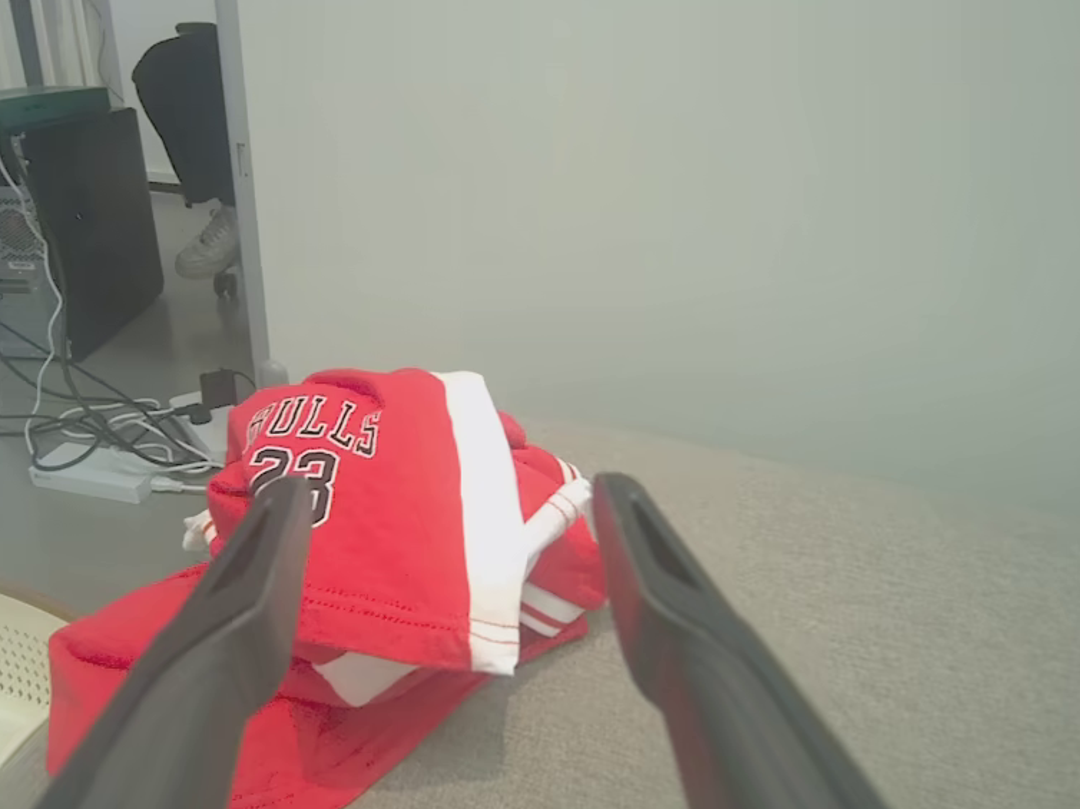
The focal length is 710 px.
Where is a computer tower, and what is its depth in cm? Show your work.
Position in the image: (76, 155)
Opposite edges: (34, 126), (73, 359)
Size in pixels = √((73 - 34)² + (359 - 126)²) = 236 px
Real size ≈ 45.3 cm
Distance = focal length × real size / size in pixels = 710 × 45.3 / 236 = 136.3 cm
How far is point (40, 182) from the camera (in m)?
1.31
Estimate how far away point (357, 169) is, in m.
0.76
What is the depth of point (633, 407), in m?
0.79
